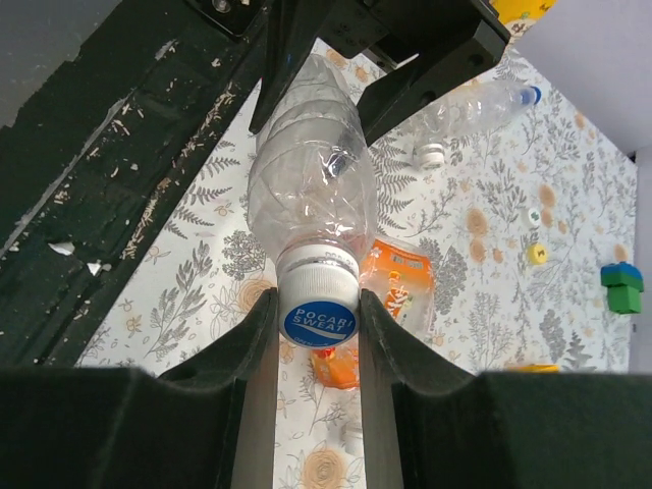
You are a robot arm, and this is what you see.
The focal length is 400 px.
Along the approach axis only, how far from the fingertips to the bottle located at x=311, y=218 in cm?

3.0 cm.

hand lined up w/ the bottle located at x=311, y=218 to within 2.7 cm? True or false?

True.

